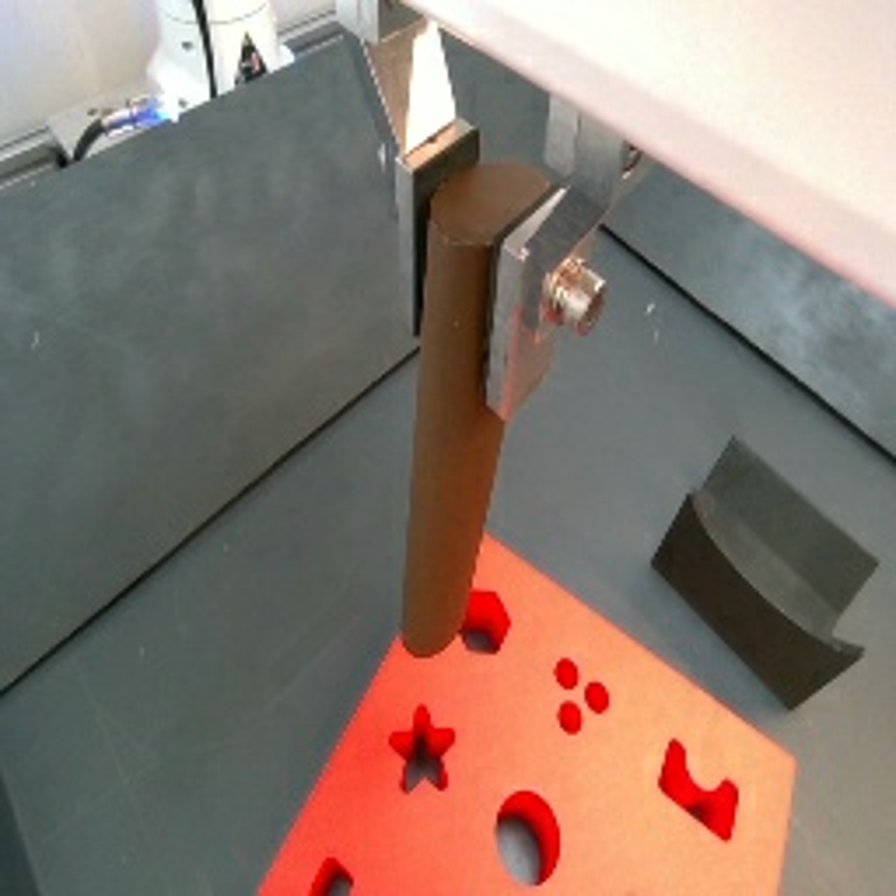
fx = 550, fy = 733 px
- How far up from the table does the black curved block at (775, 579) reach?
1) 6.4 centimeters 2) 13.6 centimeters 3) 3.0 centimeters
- 1
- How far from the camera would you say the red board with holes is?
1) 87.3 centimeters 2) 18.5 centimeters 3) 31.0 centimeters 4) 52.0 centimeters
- 3
